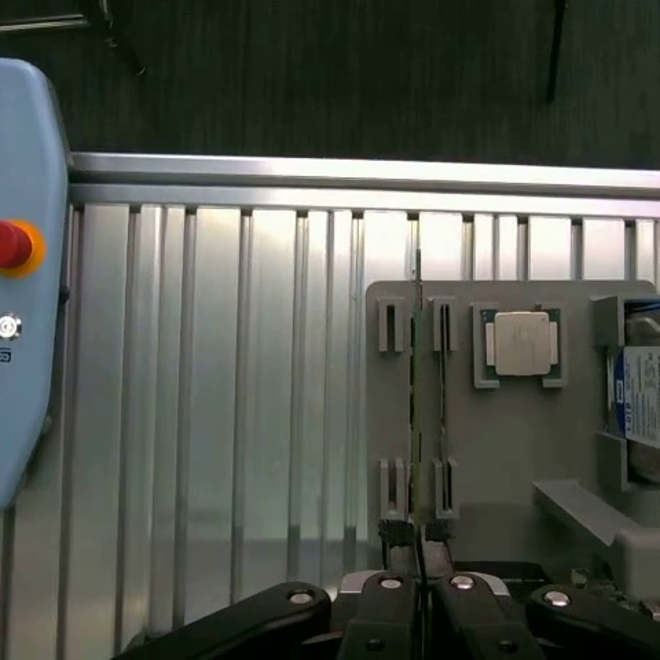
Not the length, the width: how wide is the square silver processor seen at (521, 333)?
0.039m
